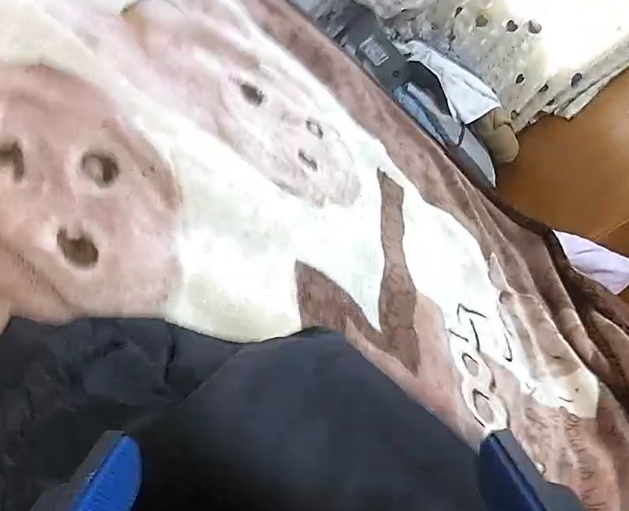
Okay, how far behind the surface at (177, 91) does the surface at (576, 208) sit (inches)? Digits only.
Answer: 30.7
Looking at this photo, what's the depth of the surface at (355, 247) (inches)? Digits only.
Answer: 21.9
Estimate how far from the lens the surface at (110, 331) is. [inches] Digits only.
Answer: 8.5
